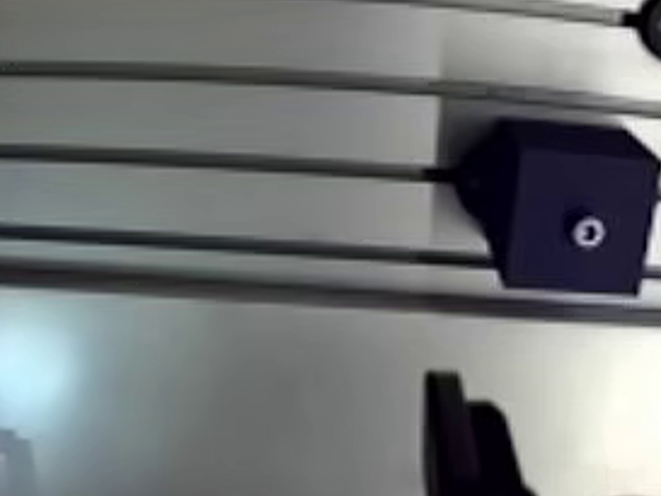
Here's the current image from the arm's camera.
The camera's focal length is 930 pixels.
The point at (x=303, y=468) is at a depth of 23.0 in.
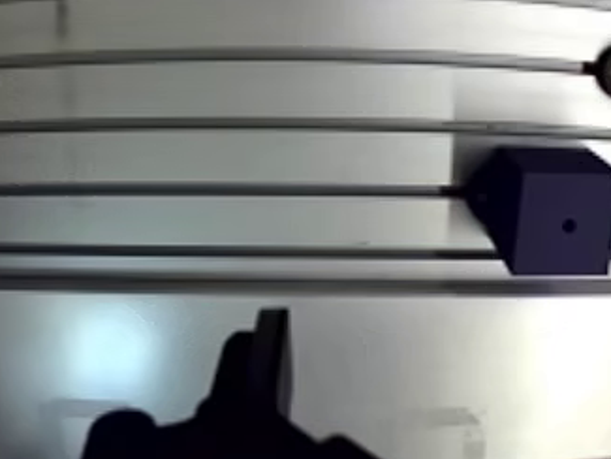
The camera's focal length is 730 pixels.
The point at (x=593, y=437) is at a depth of 24.1 in.
